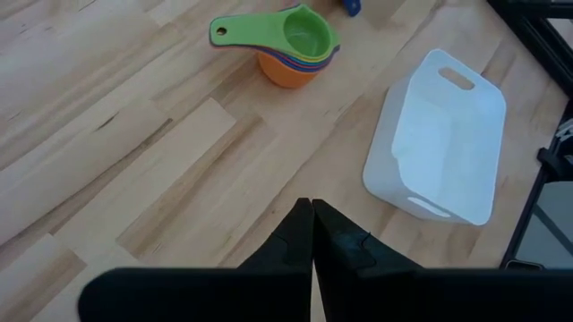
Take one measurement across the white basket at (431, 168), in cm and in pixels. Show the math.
True size ≈ 15.4 cm
Edges: (379, 118), (498, 154)
Apparent size = √((498 - 379)² + (154 - 118)²) = 124 px
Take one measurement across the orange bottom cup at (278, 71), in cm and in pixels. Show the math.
True size ≈ 6.3 cm
Edges: (259, 65), (308, 82)
Apparent size = √((308 - 259)² + (82 - 65)²) = 52 px
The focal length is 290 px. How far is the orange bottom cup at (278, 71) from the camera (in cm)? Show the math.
Distance from the camera = focal length × true size / apparent size = 290 × 6.3 / 52 = 35.1 cm
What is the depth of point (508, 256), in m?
0.44
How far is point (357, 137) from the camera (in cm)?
39.3
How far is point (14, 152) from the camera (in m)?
0.26
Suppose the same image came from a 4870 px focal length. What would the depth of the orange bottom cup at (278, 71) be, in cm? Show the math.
Distance from the camera = focal length × true size / apparent size = 4870 × 6.3 / 52 = 590.0 cm
